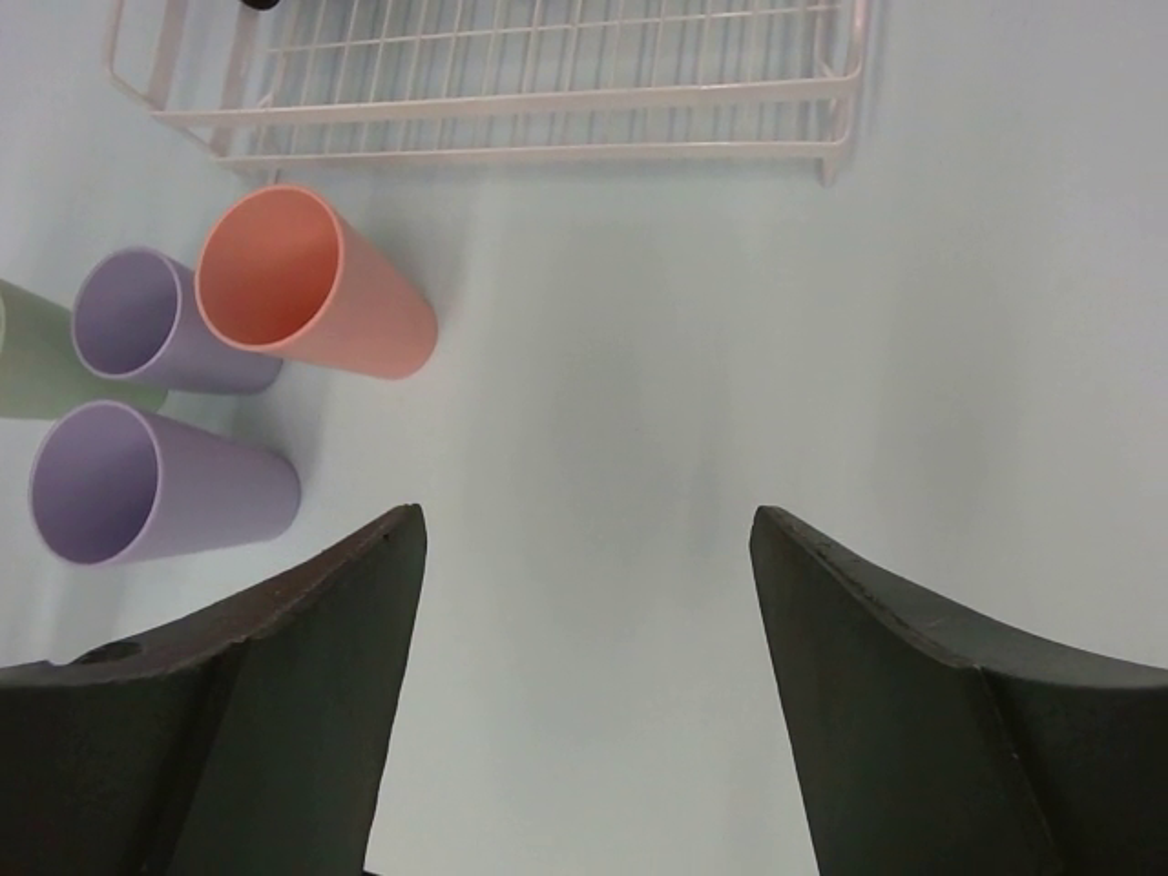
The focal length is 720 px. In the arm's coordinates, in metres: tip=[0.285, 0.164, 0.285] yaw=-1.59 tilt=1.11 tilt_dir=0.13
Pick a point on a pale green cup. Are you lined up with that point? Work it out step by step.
Pale green cup: pixel (46, 382)
Going straight down, the gripper lands at: (724, 562)
Gap right in the image ≈ -0.384 m
Gap up in the image ≈ 0.106 m
Image right, in the arm's axes = (cos(yaw), sin(yaw)) = (cos(-1.59), sin(-1.59)) = (-0.019, -1.000)
Image up, in the arm's axes = (-sin(yaw), cos(yaw)) = (1.000, -0.019)
Move = gap right × image right + gap up × image up = -0.384 × (-0.019, -1.000) + 0.106 × (1.000, -0.019) = (0.113, 0.382) m
Goal = tip + move = (0.285, 0.164) + (0.113, 0.382) = (0.398, 0.546) m
Distance to move = √(0.113² + 0.382²) = 0.398 m
Lined up (within 0.02 m)? 0.398 ≥ 0.02, so no
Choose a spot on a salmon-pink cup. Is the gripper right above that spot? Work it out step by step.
Salmon-pink cup: pixel (289, 283)
Going straight down, the gripper lands at: (724, 562)
Gap right in the image ≈ -0.232 m
Gap up in the image ≈ 0.158 m
Image right, in the arm's axes = (cos(yaw), sin(yaw)) = (cos(-1.59), sin(-1.59)) = (-0.019, -1.000)
Image up, in the arm's axes = (-sin(yaw), cos(yaw)) = (1.000, -0.019)
Move = gap right × image right + gap up × image up = -0.232 × (-0.019, -1.000) + 0.158 × (1.000, -0.019) = (0.162, 0.229) m
Goal = tip + move = (0.285, 0.164) + (0.162, 0.229) = (0.447, 0.393) m
Distance to move = √(0.162² + 0.229²) = 0.281 m
Lined up (within 0.02 m)? 0.281 ≥ 0.02, so no
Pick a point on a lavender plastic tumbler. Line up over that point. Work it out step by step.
Lavender plastic tumbler: pixel (132, 484)
Going straight down, the gripper lands at: (724, 562)
Gap right in the image ≈ -0.329 m
Gap up in the image ≈ 0.045 m
Image right, in the arm's axes = (cos(yaw), sin(yaw)) = (cos(-1.59), sin(-1.59)) = (-0.019, -1.000)
Image up, in the arm's axes = (-sin(yaw), cos(yaw)) = (1.000, -0.019)
Move = gap right × image right + gap up × image up = -0.329 × (-0.019, -1.000) + 0.045 × (1.000, -0.019) = (0.051, 0.328) m
Goal = tip + move = (0.285, 0.164) + (0.051, 0.328) = (0.336, 0.492) m
Distance to move = √(0.051² + 0.328²) = 0.332 m
Lined up before the move (within 0.02 m)? 0.332 ≥ 0.02, so no
